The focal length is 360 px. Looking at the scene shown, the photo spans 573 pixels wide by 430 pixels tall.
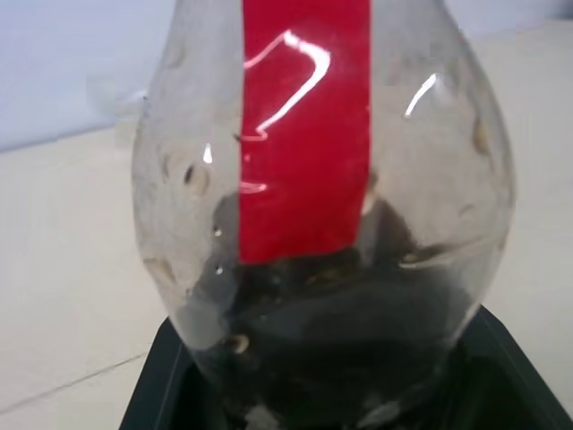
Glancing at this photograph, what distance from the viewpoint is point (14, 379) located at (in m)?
0.169

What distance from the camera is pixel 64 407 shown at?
0.504 ft

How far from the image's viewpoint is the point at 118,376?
16.3 cm

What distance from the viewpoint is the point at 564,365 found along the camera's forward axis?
151mm

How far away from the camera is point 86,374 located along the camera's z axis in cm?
16.6

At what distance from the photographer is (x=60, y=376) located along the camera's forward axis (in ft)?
0.546
